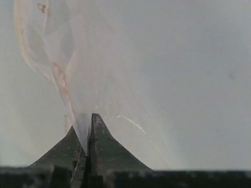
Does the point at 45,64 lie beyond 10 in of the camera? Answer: Yep.
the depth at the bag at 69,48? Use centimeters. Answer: Approx. 39.7 cm.
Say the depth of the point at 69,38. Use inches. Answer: Approx. 15.7 in.
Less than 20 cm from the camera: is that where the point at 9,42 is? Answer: Nope.
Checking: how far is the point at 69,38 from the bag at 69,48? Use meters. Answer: Approx. 0.015 m.
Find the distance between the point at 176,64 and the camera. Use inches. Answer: Approx. 13.7 in.
